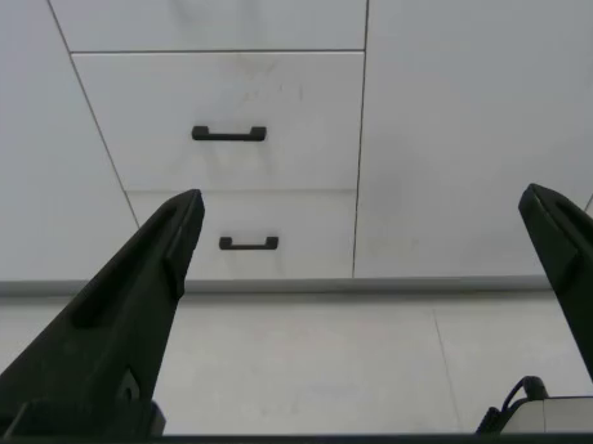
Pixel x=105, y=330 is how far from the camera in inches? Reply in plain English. It's 3 inches away.
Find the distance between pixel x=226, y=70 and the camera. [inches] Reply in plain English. Pixel x=226, y=70 sits about 22 inches away.
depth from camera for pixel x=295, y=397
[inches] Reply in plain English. Roughly 29 inches.
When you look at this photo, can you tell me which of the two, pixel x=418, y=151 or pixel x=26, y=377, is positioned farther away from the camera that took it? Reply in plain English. Pixel x=418, y=151 sits farther back.
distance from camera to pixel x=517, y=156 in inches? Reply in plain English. 24 inches, roughly.
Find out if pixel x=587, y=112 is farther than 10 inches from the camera yes
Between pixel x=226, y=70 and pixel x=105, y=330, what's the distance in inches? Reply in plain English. About 21 inches, straight-line.
